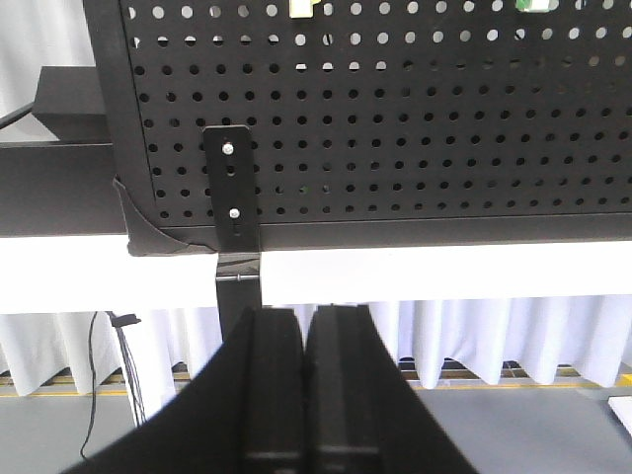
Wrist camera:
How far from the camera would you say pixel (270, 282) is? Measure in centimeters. In camera coordinates, pixel (270, 282) has a depth of 34.2 cm.
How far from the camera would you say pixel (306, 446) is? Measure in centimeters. In camera coordinates, pixel (306, 446) has a depth of 7.1 cm.
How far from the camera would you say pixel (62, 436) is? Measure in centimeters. In camera coordinates, pixel (62, 436) has a depth of 119.2 cm.
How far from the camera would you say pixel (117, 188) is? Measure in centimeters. In camera coordinates, pixel (117, 188) has a depth of 33.1 cm.
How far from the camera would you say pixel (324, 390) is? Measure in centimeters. In camera coordinates, pixel (324, 390) has a depth of 8.3 cm.
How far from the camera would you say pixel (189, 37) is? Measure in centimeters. In camera coordinates, pixel (189, 37) has a depth of 28.7 cm.
